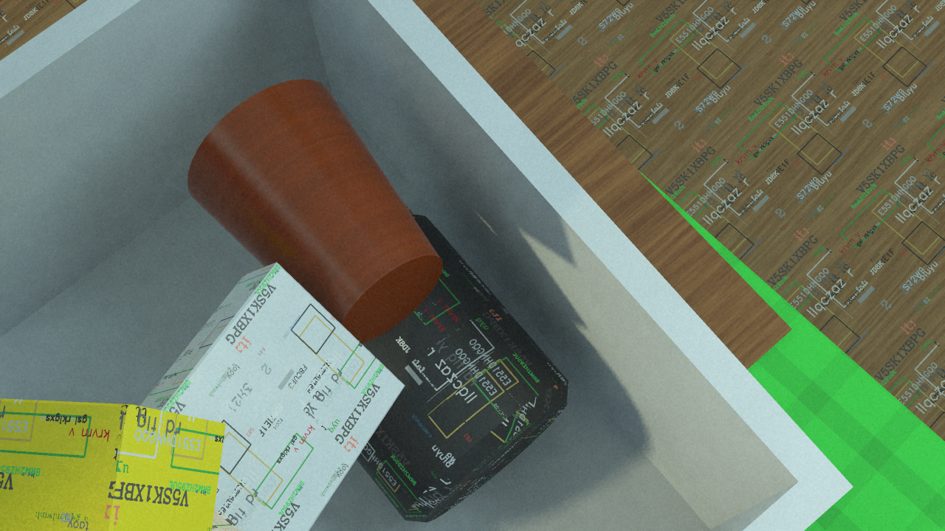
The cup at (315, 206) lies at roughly 46 cm from the camera.
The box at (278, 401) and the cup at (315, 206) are 7 cm apart.
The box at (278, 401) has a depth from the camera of 44 cm.
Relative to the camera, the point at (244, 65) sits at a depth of 55 cm.
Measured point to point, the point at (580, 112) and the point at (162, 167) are 20 cm apart.
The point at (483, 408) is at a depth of 49 cm.
